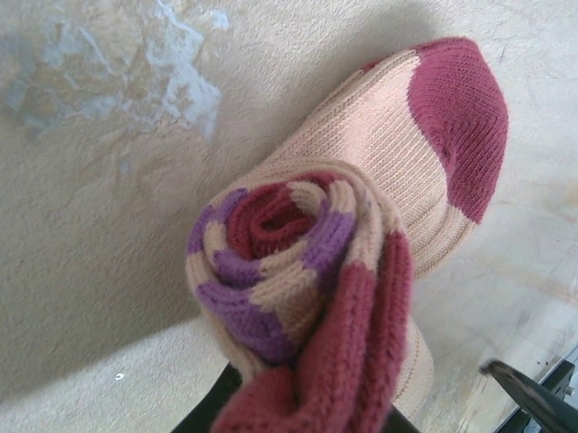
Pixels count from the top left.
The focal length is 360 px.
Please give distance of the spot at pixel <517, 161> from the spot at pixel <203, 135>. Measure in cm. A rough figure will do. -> 18 centimetres
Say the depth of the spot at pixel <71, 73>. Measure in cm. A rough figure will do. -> 7 centimetres
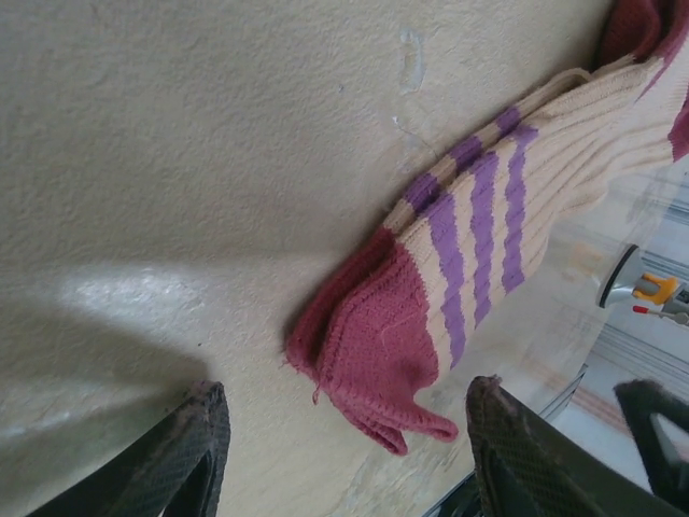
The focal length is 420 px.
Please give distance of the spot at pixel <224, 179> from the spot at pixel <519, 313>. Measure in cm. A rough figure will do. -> 22 centimetres
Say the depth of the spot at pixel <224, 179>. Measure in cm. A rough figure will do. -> 8 centimetres
